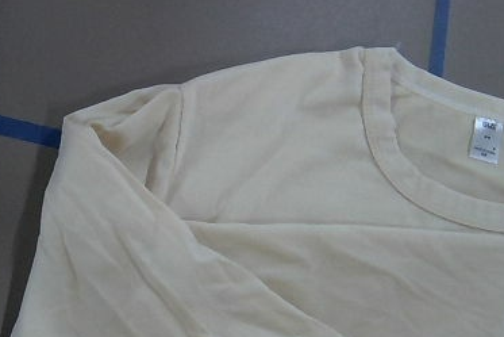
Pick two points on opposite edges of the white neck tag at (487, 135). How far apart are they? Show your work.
True size ≈ 2.6 cm
Opposite edges: (483, 160), (490, 119)
Size in pixels = √((490 − 483)² + (160 − 119)²) = 42 px
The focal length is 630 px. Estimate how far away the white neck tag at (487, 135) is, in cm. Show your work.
Distance = focal length × true size / size in pixels = 630 × 2.6 / 42 = 39.0 cm
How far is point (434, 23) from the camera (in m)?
0.386
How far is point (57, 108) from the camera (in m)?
0.328
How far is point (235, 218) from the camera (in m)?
0.338
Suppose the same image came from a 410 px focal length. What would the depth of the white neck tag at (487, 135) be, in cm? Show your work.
Distance = focal length × true size / size in pixels = 410 × 2.6 / 42 = 25.4 cm
